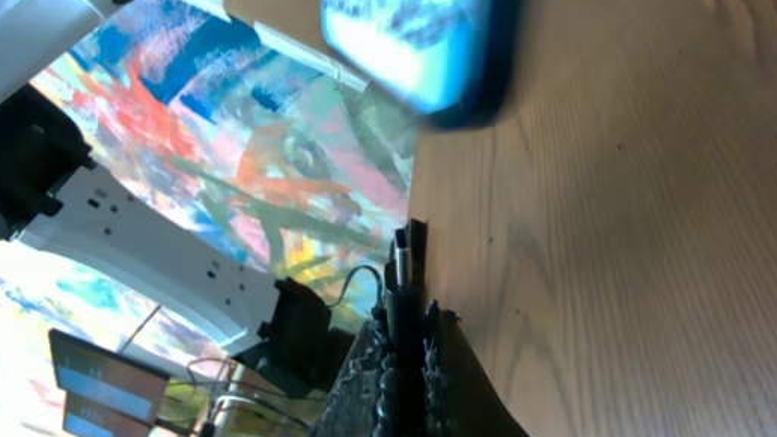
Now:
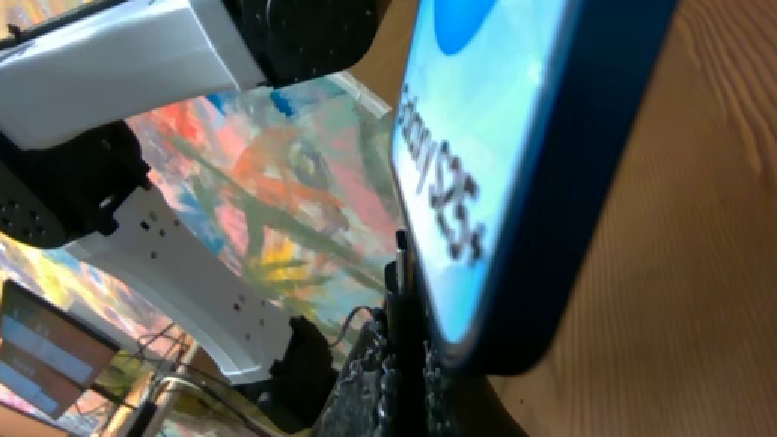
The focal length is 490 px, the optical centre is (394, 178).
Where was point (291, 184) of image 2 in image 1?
[295, 180]
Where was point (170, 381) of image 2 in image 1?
[225, 400]
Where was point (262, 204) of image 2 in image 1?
[273, 206]
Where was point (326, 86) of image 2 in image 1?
[302, 72]
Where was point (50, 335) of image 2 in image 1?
[103, 376]
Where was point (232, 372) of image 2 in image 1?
[224, 343]
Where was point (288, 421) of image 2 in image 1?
[292, 384]
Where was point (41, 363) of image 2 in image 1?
[105, 408]
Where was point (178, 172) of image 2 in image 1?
[186, 192]
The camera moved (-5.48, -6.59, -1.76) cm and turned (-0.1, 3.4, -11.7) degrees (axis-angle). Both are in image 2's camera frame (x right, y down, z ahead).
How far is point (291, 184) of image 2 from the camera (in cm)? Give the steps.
In image 1: (295, 180)
Lens distortion: small
With the camera's turn undone = (295, 180) rotated by (0.1, -3.4, 11.7) degrees = (266, 156)
Parallax in y = 156 - 184 = -28 px
Pixels from centre = 156 - 178 = -22 px
Depth = (focal length * move down - pixels from centre * move ahead) / parallax = (490 * (-6.59) - (-22) * (-1.76)) / (-28) = (-3229.1 - 38.72) / (-28) = -3267.82 / (-28) = 116.7 cm
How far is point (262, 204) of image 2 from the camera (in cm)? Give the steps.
In image 1: (273, 206)
Lens distortion: small
With the camera's turn undone = (273, 206) rotated by (0.1, -3.4, 11.7) degrees = (239, 177)
Parallax in y = 177 - 204 = -27 px
Pixels from centre = 177 - 178 = -1 px
Depth = (focal length * move down - pixels from centre * move ahead) / parallax = (490 * (-6.59) - (-1) * (-1.76)) / (-27) = (-3229.1 - 1.76) / (-27) = -3230.86 / (-27) = 119.7 cm
